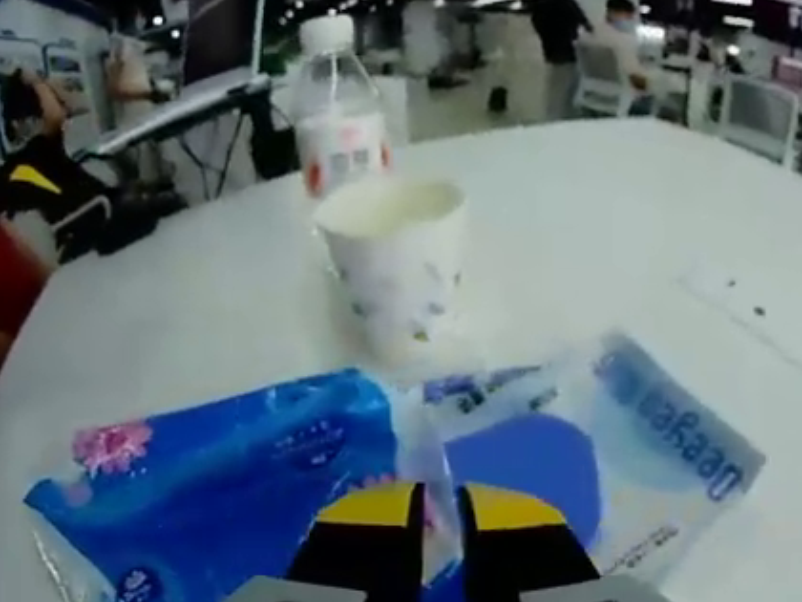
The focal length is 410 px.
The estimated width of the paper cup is 57 mm.
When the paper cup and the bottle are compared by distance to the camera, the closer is the paper cup.
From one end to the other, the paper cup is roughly 89 mm.
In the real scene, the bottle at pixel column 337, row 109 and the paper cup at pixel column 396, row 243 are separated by 109 mm, point to point.
